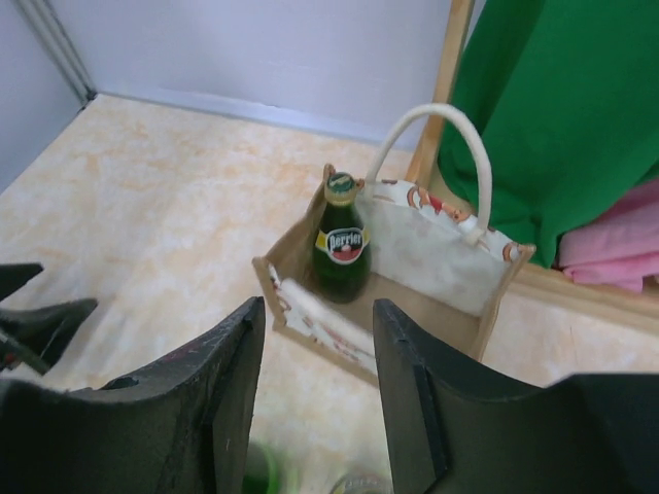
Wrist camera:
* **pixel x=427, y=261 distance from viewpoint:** 45.0 centimetres
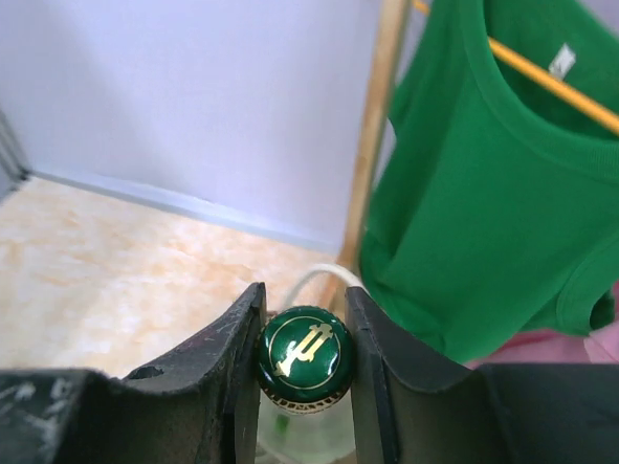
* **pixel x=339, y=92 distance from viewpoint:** 51.8 centimetres
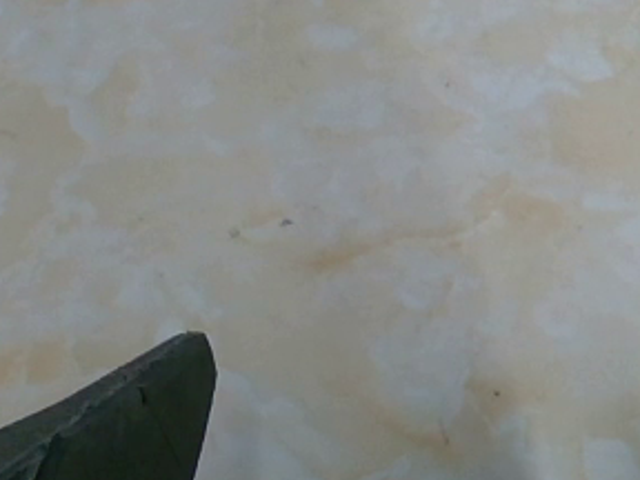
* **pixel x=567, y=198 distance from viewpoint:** 23.5 centimetres
